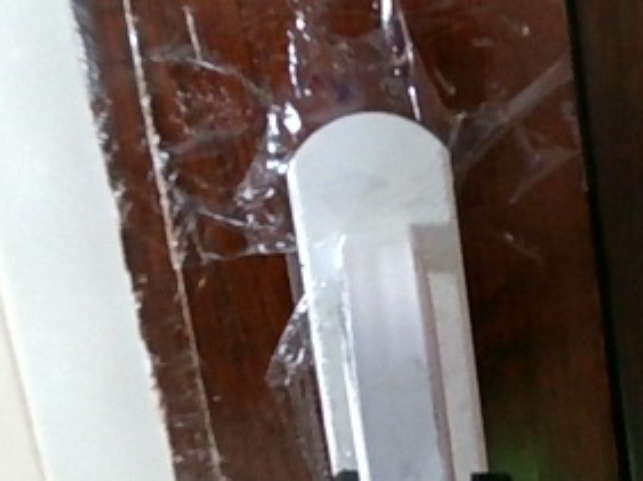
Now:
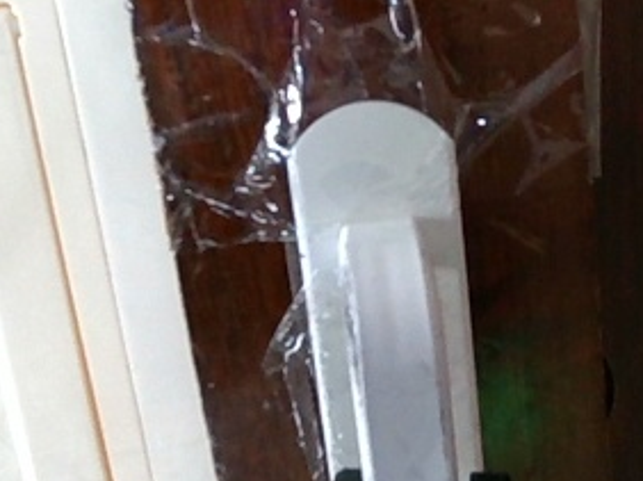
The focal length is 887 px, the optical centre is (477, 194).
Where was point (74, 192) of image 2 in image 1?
out of view
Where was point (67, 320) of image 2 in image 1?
out of view
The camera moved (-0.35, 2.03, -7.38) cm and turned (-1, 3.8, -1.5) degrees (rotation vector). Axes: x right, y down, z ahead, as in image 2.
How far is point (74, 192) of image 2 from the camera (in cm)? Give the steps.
Match in image 1: out of view, so can't triangulate
Estimated depth ≈ 25.8 cm
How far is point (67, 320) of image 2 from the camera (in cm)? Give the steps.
Match in image 1: out of view, so can't triangulate
Estimated depth ≈ 26.5 cm
